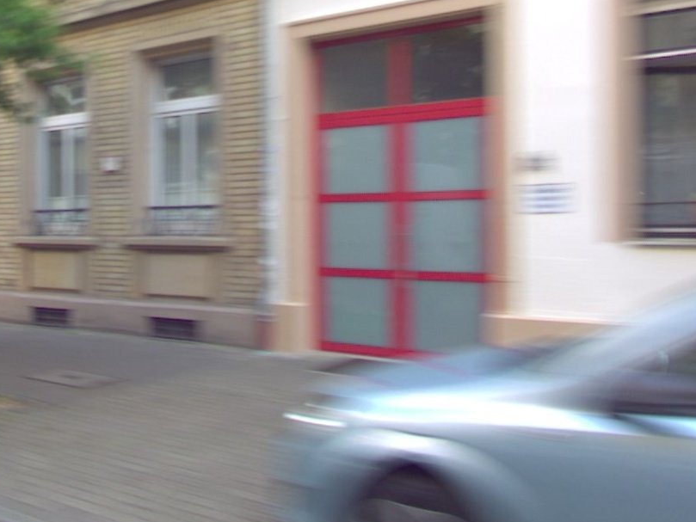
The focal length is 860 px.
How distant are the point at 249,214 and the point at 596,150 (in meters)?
3.50

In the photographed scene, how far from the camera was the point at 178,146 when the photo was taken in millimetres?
10508

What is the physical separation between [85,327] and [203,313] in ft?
6.22

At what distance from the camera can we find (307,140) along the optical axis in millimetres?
9049

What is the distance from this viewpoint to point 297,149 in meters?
8.98

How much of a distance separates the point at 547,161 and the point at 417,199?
1274mm

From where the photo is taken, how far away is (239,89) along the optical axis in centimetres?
927

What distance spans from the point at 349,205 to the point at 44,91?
5.01 meters

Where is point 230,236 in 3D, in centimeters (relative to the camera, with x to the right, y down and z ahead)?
(-128, -25, 944)

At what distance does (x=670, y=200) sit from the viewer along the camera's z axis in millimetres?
8211

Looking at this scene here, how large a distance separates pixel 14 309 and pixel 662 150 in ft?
25.9

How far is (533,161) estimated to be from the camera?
786cm

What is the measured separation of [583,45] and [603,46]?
0.51ft

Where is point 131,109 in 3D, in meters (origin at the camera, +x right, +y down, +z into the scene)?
(-2.60, -1.78, 10.09)

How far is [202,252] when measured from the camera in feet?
31.3

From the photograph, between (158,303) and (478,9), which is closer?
(478,9)

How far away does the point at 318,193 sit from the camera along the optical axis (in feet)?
29.9

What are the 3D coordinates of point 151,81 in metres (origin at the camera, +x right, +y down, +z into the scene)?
(-2.36, -2.13, 10.19)

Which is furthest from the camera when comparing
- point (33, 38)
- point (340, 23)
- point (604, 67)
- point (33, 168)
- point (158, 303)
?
point (33, 168)

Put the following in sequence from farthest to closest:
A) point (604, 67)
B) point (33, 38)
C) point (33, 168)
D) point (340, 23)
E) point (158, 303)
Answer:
1. point (33, 168)
2. point (158, 303)
3. point (340, 23)
4. point (604, 67)
5. point (33, 38)

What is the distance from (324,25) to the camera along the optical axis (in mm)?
8778

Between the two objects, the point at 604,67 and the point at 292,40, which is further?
the point at 292,40

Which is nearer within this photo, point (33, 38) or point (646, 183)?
point (33, 38)
